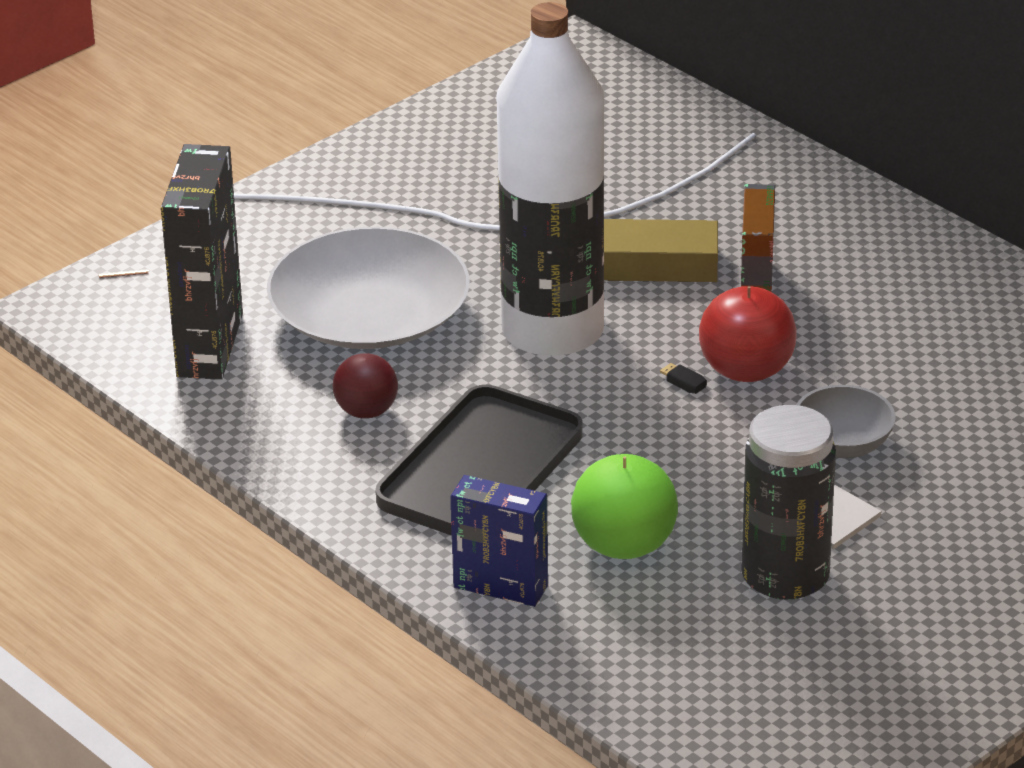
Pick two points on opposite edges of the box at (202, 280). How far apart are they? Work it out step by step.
True span ≈ 19.7 cm
Edge pixels: (193, 144), (210, 378)
Apparent span = √((210 - 193)² + (378 - 144)²) = 235 px
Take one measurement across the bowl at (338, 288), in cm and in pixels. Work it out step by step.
True span ≈ 17.3 cm
Edge pixels: (267, 288), (468, 288)
Apparent span = 468 - 267 = 201 px
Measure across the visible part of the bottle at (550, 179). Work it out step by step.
True span ≈ 8.7 cm
Edge pixels: (498, 179), (603, 179)
Apparent span = 603 - 498 = 105 px
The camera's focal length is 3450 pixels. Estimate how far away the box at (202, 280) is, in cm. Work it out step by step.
Depth = focal length × true span / apparent span = 3450 × 19.7 / 235 = 289.2 cm
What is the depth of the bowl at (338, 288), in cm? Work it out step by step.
Depth = focal length × true span / apparent span = 3450 × 17.3 / 201 = 296.9 cm
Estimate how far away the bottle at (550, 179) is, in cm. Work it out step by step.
Depth = focal length × true span / apparent span = 3450 × 8.7 / 105 = 285.9 cm
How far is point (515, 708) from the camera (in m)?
2.61
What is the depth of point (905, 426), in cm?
284.4
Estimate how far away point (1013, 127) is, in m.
2.99
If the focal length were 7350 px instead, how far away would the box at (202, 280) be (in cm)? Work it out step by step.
Depth = focal length × true span / apparent span = 7350 × 19.7 / 235 = 616.1 cm
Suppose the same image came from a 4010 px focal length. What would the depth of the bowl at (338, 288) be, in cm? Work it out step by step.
Depth = focal length × true span / apparent span = 4010 × 17.3 / 201 = 345.1 cm
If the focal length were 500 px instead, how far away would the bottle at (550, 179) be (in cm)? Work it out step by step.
Depth = focal length × true span / apparent span = 500 × 8.7 / 105 = 41.4 cm
